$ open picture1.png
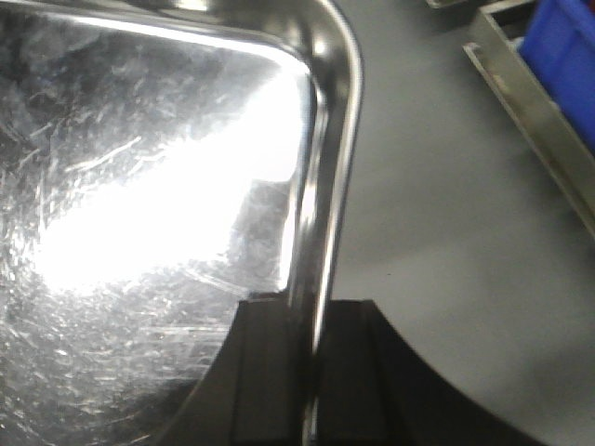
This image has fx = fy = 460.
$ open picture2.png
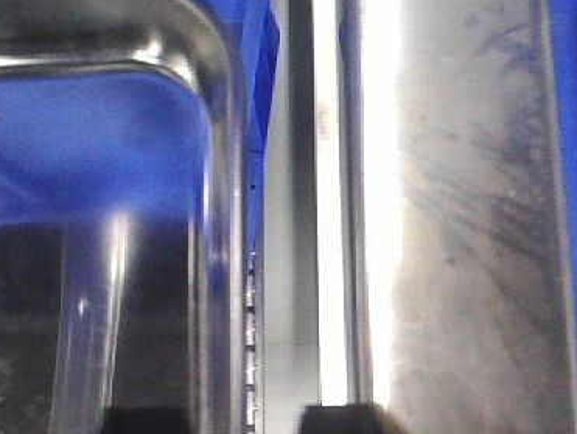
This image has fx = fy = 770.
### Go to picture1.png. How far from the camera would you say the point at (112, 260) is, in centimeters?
~14.4 cm

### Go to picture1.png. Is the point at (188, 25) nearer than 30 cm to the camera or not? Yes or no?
Yes

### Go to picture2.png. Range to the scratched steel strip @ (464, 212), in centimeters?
~17.3 cm

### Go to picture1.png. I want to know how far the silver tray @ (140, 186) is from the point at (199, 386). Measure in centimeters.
~7.9 cm

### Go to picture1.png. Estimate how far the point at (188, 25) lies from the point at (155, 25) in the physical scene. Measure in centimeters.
~1.0 cm

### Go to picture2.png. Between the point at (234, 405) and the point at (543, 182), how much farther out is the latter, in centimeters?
~2.6 cm

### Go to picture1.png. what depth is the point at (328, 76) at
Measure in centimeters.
~14.2 cm

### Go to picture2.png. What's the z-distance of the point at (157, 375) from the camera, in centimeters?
~20.6 cm

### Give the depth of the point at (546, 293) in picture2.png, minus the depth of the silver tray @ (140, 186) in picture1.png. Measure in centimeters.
2.4 cm

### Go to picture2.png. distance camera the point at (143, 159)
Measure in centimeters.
~19.6 cm

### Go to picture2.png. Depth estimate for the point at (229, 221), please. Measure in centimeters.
~16.1 cm

